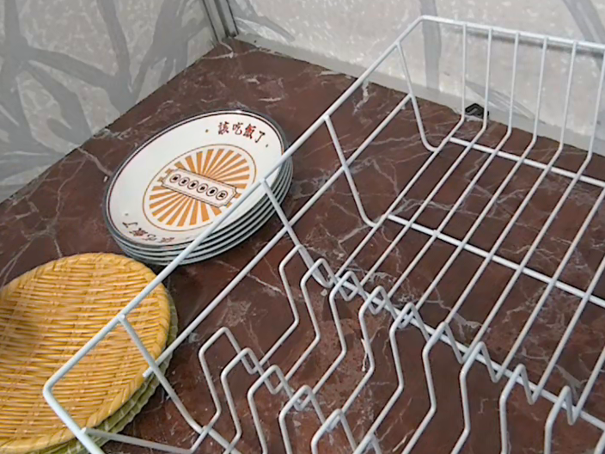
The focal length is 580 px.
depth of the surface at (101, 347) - 518 millimetres
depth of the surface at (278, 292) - 530 millimetres
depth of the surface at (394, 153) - 612 millimetres
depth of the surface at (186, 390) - 489 millimetres
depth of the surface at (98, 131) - 864 millimetres
